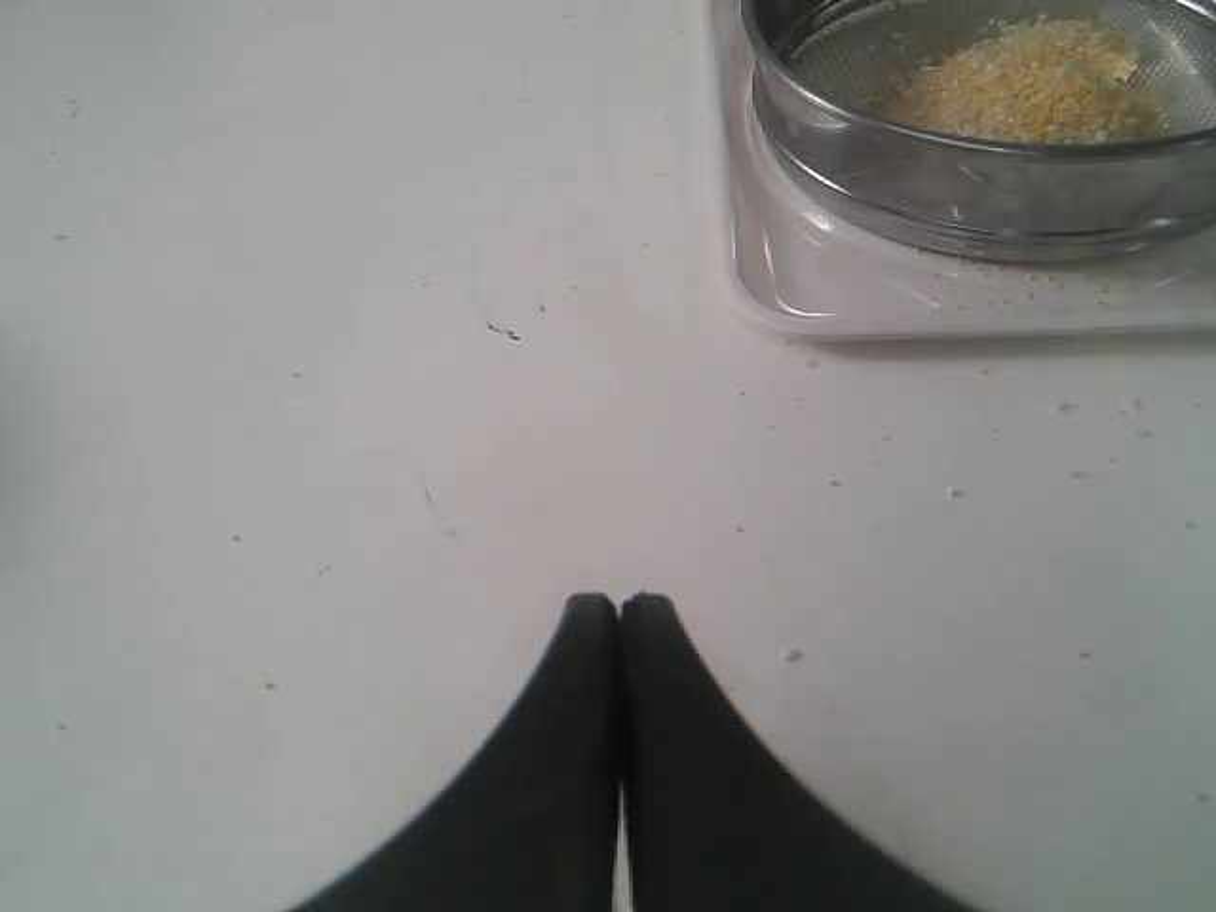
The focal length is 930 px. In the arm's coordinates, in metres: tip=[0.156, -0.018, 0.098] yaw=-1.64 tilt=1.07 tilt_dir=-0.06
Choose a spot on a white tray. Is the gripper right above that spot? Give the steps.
White tray: pixel (825, 280)
Where the gripper would land: (619, 888)
Gap right in the image ≈ 0.073 m
Gap up in the image ≈ 0.191 m
Image right, in the arm's axes = (cos(yaw), sin(yaw)) = (cos(-1.64), sin(-1.64)) = (-0.069, -0.998)
Image up, in the arm's axes = (-sin(yaw), cos(yaw)) = (0.998, -0.069)
Move = gap right · image right + gap up · image up = 0.073 · (-0.069, -0.998) + 0.191 · (0.998, -0.069) = (0.186, -0.086) m
New position = tip + move = (0.156, -0.018) + (0.186, -0.086) = (0.342, -0.104) m
Length of the move = √(0.186² + (-0.086)²) = 0.205 m
Lined up (within 0.02 m)? 0.205 ≥ 0.02, so no
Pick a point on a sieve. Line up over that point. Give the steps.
Sieve: pixel (952, 194)
Where the gripper would land: (619, 888)
Gap right in the image ≈ 0.109 m
Gap up in the image ≈ 0.194 m
Image right, in the arm's axes = (cos(yaw), sin(yaw)) = (cos(-1.64), sin(-1.64)) = (-0.069, -0.998)
Image up, in the arm's axes = (-sin(yaw), cos(yaw)) = (0.998, -0.069)
Move = gap right · image right + gap up · image up = 0.109 · (-0.069, -0.998) + 0.194 · (0.998, -0.069) = (0.186, -0.122) m
New position = tip + move = (0.156, -0.018) + (0.186, -0.122) = (0.342, -0.140) m
Length of the move = √(0.186² + (-0.122)²) = 0.222 m
Already lined up (within 0.02 m)? 0.222 ≥ 0.02, so no
